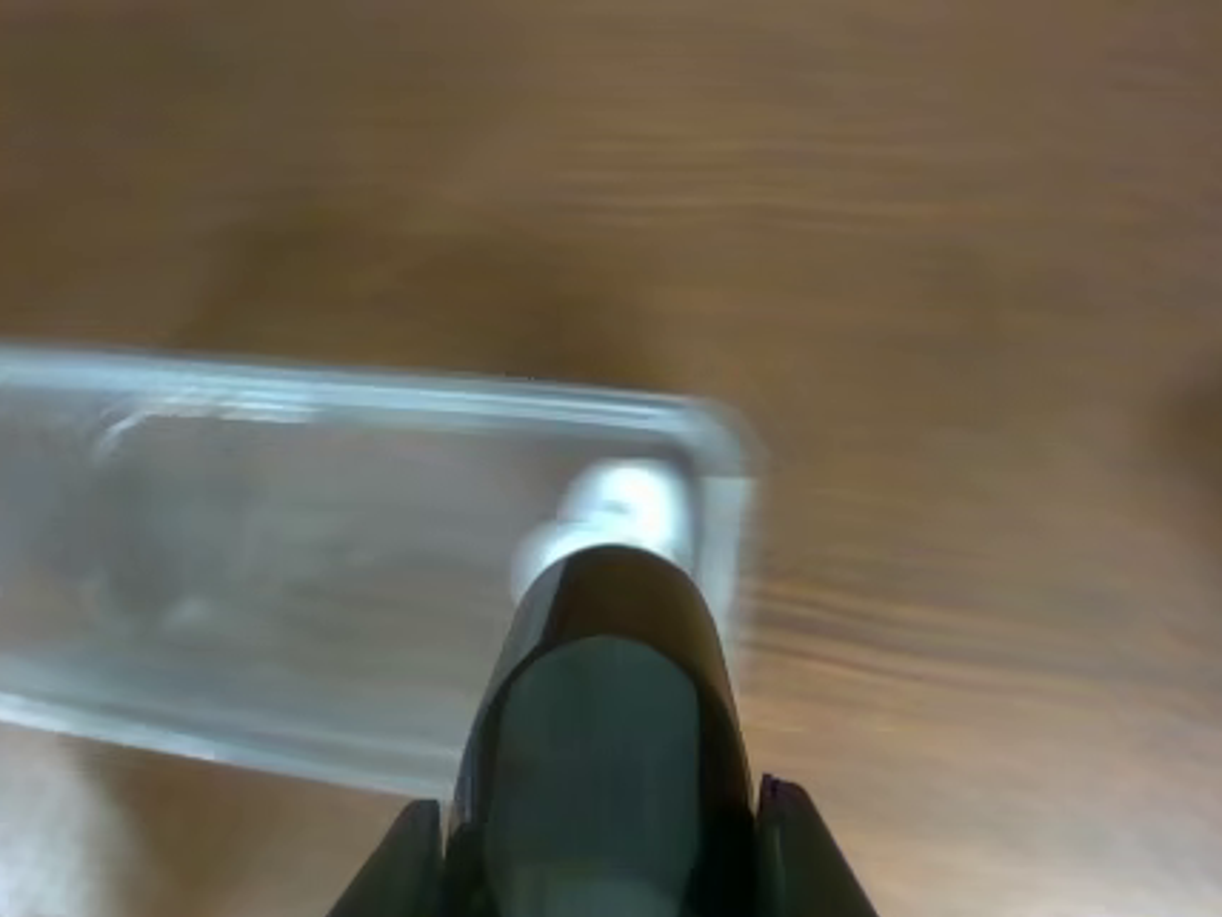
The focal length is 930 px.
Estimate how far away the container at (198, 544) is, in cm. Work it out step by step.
Real size ~ 18.2 cm
Edges: (291, 772), (319, 370)
Size in the image = sqrt((319 - 291)**2 + (772 - 370)**2) = 403 px
Distance = focal length * real size / size in the image = 930 * 18.2 / 403 = 42.0 cm
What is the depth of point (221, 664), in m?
0.428
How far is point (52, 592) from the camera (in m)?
0.450
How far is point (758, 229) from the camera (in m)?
0.368
